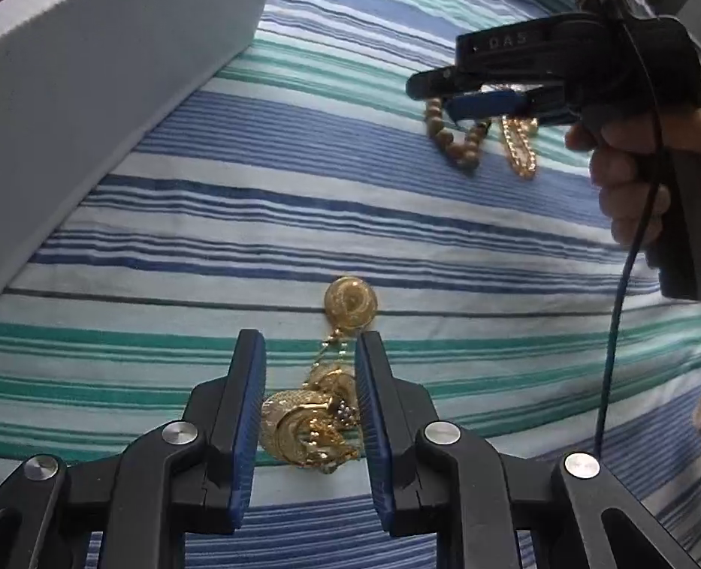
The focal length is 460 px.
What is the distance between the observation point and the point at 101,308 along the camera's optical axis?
15.0 centimetres

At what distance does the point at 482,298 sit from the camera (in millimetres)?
233

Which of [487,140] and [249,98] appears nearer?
[249,98]

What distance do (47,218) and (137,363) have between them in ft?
0.210

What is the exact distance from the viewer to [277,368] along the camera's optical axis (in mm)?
170

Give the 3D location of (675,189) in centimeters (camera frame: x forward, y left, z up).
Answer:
(17.9, -15.8, 3.9)

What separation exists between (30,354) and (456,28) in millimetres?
449

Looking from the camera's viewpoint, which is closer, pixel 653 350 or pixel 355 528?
pixel 355 528

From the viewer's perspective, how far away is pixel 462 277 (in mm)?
234

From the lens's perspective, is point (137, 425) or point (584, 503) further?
point (137, 425)

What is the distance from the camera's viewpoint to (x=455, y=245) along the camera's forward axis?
244 mm

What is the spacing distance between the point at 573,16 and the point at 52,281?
9.57 inches

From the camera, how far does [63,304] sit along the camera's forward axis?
144 millimetres

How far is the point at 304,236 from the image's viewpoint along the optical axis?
205 millimetres

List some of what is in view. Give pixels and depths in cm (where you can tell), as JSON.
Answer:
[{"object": "white box", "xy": [25, 119], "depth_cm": 10.0}, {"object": "gold pendant chain", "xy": [307, 429]}]

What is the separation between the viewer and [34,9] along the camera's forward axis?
78 millimetres

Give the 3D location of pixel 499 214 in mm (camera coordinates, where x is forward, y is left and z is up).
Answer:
(275, -93, 41)
